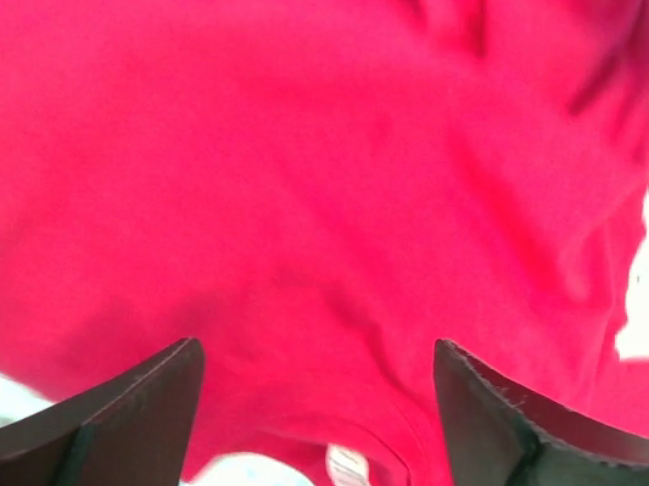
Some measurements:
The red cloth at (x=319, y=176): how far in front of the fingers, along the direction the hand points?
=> Around 4.7 inches.
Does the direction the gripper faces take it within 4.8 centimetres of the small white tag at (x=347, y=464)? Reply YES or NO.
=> NO.
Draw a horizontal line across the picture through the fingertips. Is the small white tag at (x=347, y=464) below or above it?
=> Below.
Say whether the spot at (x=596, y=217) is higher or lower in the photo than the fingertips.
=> Higher.
